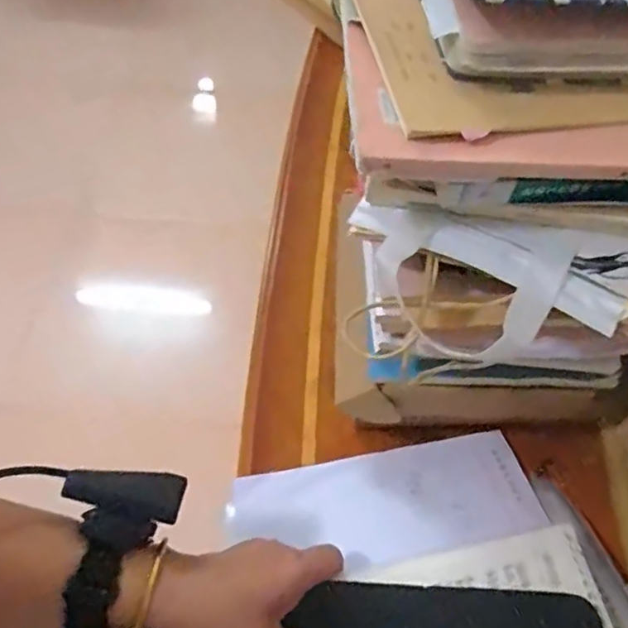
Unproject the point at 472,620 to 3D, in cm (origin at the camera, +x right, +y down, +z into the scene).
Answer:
(11.4, 22.0, 42.5)

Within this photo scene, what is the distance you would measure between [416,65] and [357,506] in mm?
348

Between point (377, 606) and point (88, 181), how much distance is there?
4.560ft

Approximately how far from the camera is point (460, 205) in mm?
377

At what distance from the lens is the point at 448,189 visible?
36.7 centimetres

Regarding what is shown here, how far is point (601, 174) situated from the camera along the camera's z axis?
35.5 cm

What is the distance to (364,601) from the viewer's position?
17.02 inches

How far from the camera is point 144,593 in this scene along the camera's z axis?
1.183ft

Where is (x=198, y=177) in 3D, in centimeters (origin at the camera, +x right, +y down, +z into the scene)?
(-30.8, -36.8, 162.6)

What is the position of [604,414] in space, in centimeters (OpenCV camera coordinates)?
(26.9, 9.3, 53.5)

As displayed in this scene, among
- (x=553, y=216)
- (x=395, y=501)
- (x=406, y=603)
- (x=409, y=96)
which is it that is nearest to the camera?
(x=409, y=96)

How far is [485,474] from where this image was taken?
513mm

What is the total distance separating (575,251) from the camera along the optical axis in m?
0.380

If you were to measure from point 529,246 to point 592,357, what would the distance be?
11.5cm

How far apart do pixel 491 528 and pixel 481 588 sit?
0.059 metres

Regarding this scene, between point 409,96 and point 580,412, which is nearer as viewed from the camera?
point 409,96

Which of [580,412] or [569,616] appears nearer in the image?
[569,616]

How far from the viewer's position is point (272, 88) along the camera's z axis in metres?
1.391

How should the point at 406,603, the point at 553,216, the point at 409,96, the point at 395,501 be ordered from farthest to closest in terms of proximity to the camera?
the point at 395,501, the point at 406,603, the point at 553,216, the point at 409,96

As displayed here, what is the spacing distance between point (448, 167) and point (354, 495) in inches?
11.62

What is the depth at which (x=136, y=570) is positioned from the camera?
36.4 centimetres

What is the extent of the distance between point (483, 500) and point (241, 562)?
211 mm

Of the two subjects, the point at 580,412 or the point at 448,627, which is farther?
the point at 580,412
